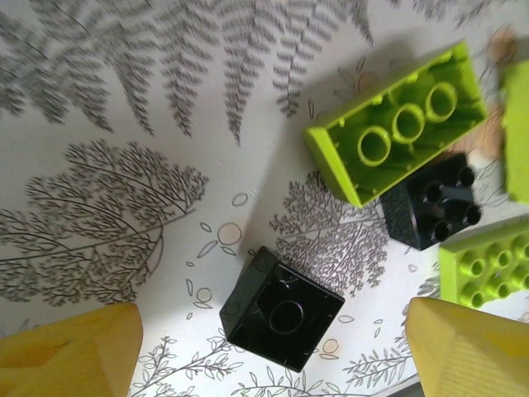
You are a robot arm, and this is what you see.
In this photo, the way the green lego @ x=513, y=113 must go, left or right, to reach the black cube lego @ x=431, y=206 is left.
Best lateral move for the gripper to clear the lime-green lego @ x=372, y=142: left.
Toward the black cube lego @ x=431, y=206, the lime-green lego @ x=372, y=142 must move in the image in this vertical direction: down.
Toward the green lego @ x=513, y=113, the black cube lego @ x=431, y=206 must move in the image in this vertical direction: up.
